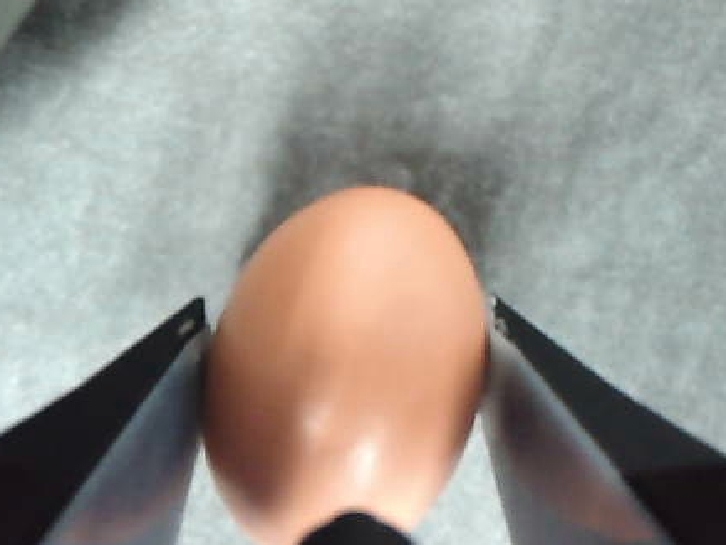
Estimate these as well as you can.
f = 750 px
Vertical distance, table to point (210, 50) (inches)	0.0
